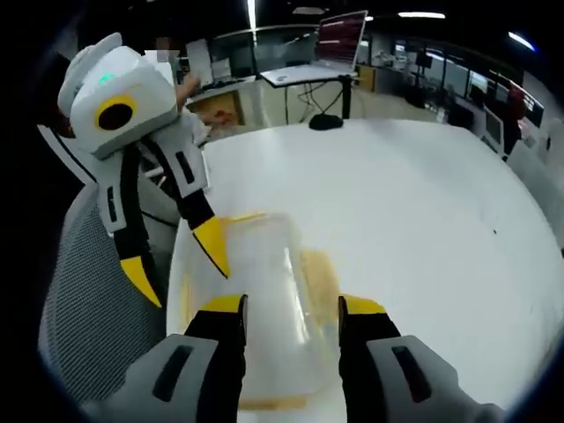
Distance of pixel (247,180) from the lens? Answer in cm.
~34.2 cm
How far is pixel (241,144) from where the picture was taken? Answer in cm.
~45.1 cm
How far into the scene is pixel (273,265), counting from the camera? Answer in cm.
~22.3 cm
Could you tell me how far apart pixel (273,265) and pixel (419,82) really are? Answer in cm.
~516.6 cm
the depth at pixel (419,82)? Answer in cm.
~279.3 cm
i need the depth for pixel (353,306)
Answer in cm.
~8.7 cm
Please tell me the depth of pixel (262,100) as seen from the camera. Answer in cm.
~188.3 cm
